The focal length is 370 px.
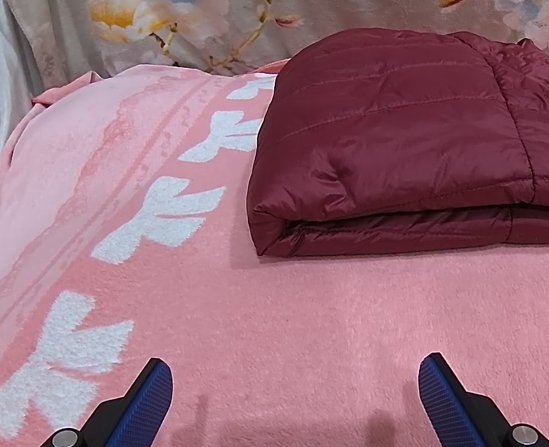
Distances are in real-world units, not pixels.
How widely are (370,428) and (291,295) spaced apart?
0.283 ft

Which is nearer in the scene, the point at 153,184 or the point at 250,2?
the point at 153,184

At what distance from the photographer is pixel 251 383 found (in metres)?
0.15

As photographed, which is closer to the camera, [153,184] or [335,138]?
[335,138]

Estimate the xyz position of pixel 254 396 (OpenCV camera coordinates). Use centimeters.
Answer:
(-1.0, 7.5, 14.8)

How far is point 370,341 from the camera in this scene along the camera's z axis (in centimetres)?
15.7

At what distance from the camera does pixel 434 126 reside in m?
0.19

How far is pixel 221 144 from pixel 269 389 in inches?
11.83

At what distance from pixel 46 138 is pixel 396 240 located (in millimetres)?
496

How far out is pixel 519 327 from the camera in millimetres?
139

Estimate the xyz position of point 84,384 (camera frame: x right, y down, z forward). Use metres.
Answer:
(-0.105, 0.083, 0.168)

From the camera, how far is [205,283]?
0.715ft

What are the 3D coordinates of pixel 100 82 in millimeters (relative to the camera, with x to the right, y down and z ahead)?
(-298, -248, 552)

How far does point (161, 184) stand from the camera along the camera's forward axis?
34.3 centimetres

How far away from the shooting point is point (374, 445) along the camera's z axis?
0.383 feet

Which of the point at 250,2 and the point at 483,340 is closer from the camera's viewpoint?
the point at 483,340

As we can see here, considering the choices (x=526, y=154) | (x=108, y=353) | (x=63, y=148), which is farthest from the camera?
(x=63, y=148)

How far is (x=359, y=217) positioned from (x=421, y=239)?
0.04m

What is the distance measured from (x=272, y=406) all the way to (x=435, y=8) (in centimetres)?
56.1

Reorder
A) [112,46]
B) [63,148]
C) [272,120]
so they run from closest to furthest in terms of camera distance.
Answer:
[272,120] → [63,148] → [112,46]

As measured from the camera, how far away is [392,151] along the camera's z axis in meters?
0.18

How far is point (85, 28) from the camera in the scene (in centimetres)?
55.9

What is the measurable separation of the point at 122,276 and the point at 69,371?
0.270 feet
